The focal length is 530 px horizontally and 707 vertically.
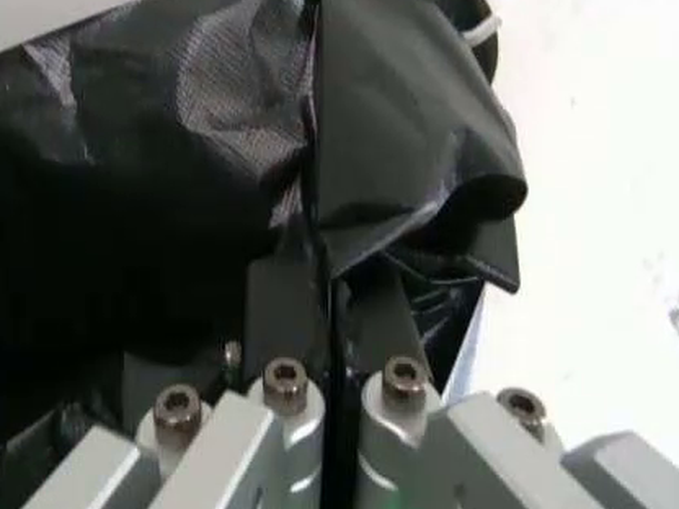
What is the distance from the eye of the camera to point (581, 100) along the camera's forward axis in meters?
0.43

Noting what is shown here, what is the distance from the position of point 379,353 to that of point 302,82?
6.5cm

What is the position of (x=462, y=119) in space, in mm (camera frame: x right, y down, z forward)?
(29, -24, 133)

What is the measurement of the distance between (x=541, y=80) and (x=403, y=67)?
0.29 m

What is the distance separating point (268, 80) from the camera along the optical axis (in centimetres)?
14.3

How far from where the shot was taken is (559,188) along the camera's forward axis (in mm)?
472

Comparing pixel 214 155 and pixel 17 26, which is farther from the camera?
pixel 17 26

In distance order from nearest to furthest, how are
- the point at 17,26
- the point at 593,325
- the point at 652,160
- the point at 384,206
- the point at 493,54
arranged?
the point at 384,206, the point at 17,26, the point at 493,54, the point at 652,160, the point at 593,325

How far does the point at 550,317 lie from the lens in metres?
0.58

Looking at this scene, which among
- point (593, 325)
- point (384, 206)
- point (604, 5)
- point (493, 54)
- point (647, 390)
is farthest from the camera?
point (647, 390)

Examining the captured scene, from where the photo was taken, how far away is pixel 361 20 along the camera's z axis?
0.461 feet

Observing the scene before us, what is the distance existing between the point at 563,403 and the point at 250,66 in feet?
2.20

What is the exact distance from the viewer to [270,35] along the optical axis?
14.3 cm

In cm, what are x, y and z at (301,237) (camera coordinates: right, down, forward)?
(-1.0, -0.3, 13.1)

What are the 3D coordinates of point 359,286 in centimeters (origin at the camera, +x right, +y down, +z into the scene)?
(0.4, 0.5, 11.8)

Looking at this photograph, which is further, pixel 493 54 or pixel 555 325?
pixel 555 325

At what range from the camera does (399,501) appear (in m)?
0.10

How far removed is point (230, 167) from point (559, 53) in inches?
12.66

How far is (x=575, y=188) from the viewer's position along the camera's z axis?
482 mm

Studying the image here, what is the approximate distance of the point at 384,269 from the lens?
0.401 feet

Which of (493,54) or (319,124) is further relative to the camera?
(493,54)

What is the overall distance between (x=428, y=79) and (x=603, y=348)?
2.030 feet
